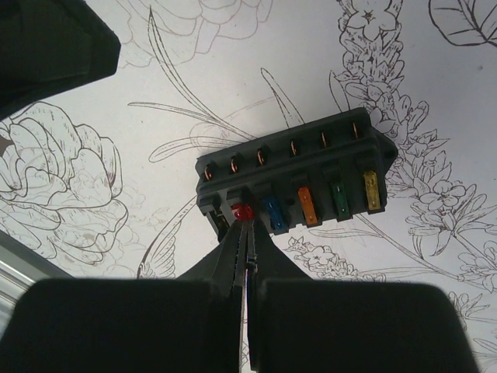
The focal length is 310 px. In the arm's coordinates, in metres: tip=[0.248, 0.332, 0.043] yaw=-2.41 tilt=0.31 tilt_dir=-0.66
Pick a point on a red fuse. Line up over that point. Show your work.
Red fuse: at (242, 211)
Spot straight below the gripper: (245, 182)
Error right in the picture ≈ 0.001 m
Error up in the picture ≈ 0.006 m (as if seen from straight overhead; perspective puts the point's pixel below the landing spot)
Picture right, in the arm's axes = (cos(yaw), sin(yaw)) = (cos(-2.41), sin(-2.41)) = (-0.744, -0.668)
Picture up, in the arm's axes = (-sin(yaw), cos(yaw)) = (0.668, -0.744)
Move = error right * picture right + error up * picture up = 0.001 * (-0.744, -0.668) + 0.006 * (0.668, -0.744) = (0.003, -0.005) m
Goal = tip + move = (0.248, 0.332) + (0.003, -0.005) = (0.251, 0.327) m
Length of the move = sqrt(0.003^2 + (-0.005)^2) = 0.006 m
Already lined up (within 0.02 m)? 0.006 < 0.02, so yes
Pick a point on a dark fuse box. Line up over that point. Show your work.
Dark fuse box: at (309, 174)
Spot straight below the gripper: (245, 182)
Error right in the picture ≈ 0.033 m
Error up in the picture ≈ 0.023 m
Picture right, in the arm's axes = (cos(yaw), sin(yaw)) = (cos(-2.41), sin(-2.41)) = (-0.744, -0.668)
Picture up, in the arm's axes = (-sin(yaw), cos(yaw)) = (0.668, -0.744)
Move = error right * picture right + error up * picture up = 0.033 * (-0.744, -0.668) + 0.023 * (0.668, -0.744) = (-0.009, -0.039) m
Goal = tip + move = (0.248, 0.332) + (-0.009, -0.039) = (0.239, 0.293) m
Length of the move = sqrt((-0.009)^2 + (-0.039)^2) = 0.040 m
Already lined up (within 0.02 m)? 0.040 >= 0.02, so no
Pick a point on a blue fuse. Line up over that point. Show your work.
Blue fuse: at (272, 205)
Spot straight below the gripper: (245, 182)
Error right in the picture ≈ 0.016 m
Error up in the picture ≈ 0.009 m (as if seen from straight overhead; perspective puts the point's pixel below the landing spot)
Picture right, in the arm's axes = (cos(yaw), sin(yaw)) = (cos(-2.41), sin(-2.41)) = (-0.744, -0.668)
Picture up, in the arm's axes = (-sin(yaw), cos(yaw)) = (0.668, -0.744)
Move = error right * picture right + error up * picture up = 0.016 * (-0.744, -0.668) + 0.009 * (0.668, -0.744) = (-0.006, -0.017) m
Goal = tip + move = (0.248, 0.332) + (-0.006, -0.017) = (0.242, 0.315) m
Length of the move = sqrt((-0.006)^2 + (-0.017)^2) = 0.018 m
Already lined up (within 0.02 m)? 0.018 < 0.02, so yes
